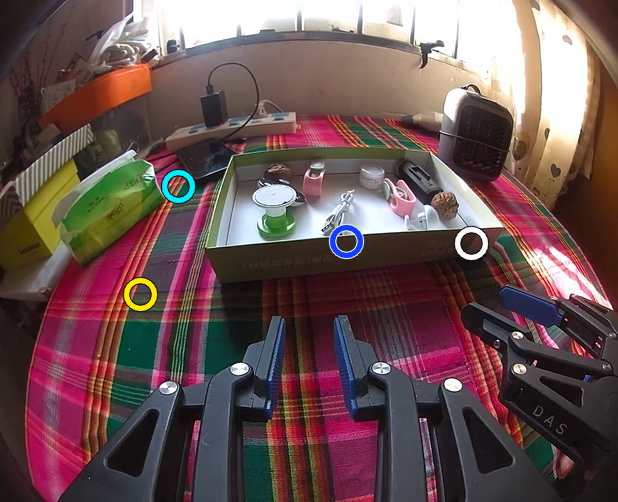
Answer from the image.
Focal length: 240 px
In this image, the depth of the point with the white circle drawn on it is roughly 6.6 inches.
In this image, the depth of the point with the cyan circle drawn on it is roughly 10.4 inches.
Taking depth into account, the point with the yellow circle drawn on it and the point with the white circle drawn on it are 10.9 inches apart.
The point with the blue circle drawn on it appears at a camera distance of 5.7 inches.
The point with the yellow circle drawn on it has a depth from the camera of 6.2 inches.
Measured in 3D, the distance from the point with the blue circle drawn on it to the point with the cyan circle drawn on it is 9.6 inches.
